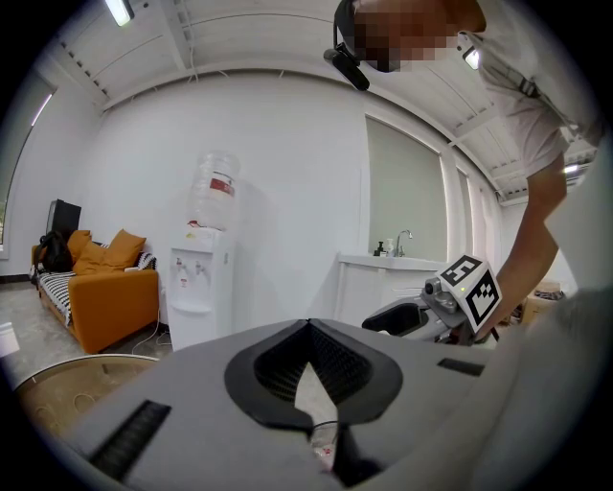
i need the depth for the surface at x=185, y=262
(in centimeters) 59.9cm
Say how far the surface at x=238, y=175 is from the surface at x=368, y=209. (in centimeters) 102.8cm
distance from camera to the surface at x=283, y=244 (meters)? 1.013m
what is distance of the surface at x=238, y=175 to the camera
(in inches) 33.1in
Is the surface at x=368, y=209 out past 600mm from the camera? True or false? true
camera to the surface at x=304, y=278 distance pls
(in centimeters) 102.8cm
